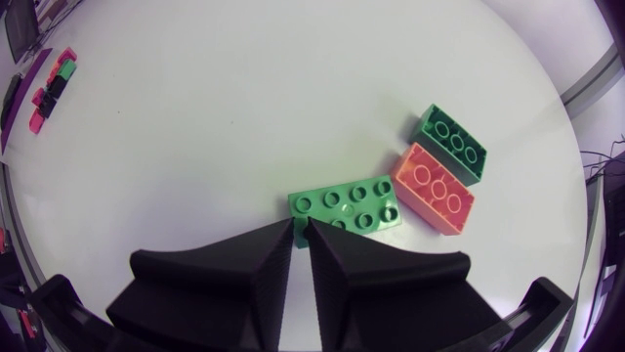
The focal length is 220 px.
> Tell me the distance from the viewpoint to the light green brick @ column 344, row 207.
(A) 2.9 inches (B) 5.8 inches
B
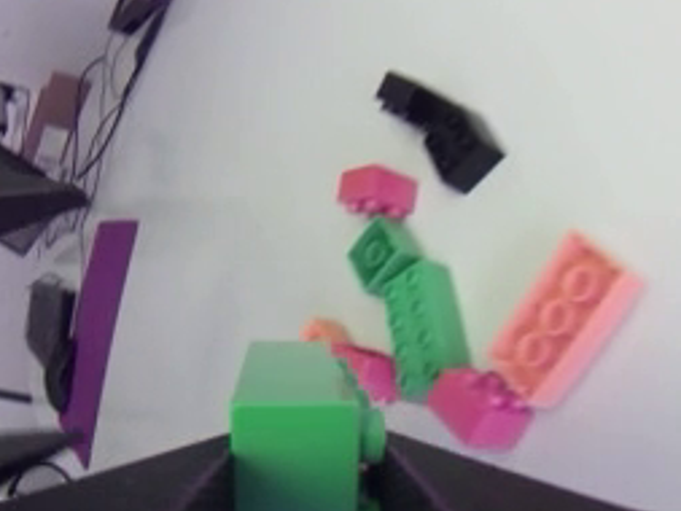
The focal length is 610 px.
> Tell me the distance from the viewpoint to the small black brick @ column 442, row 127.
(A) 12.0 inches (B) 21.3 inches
A
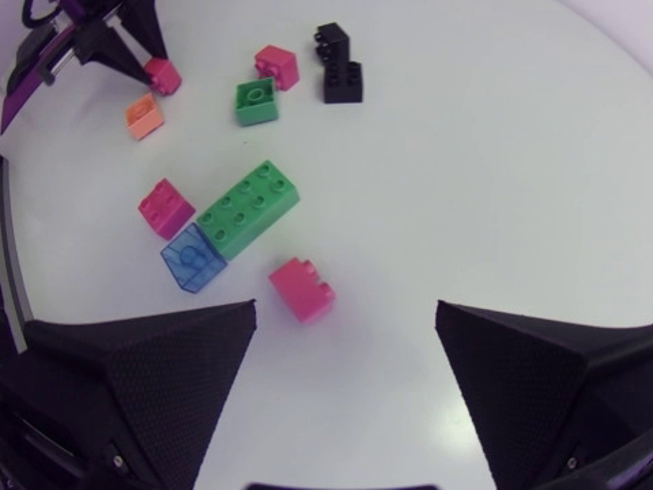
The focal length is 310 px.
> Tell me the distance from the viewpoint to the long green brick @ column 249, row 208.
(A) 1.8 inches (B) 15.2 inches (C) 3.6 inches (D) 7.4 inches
D
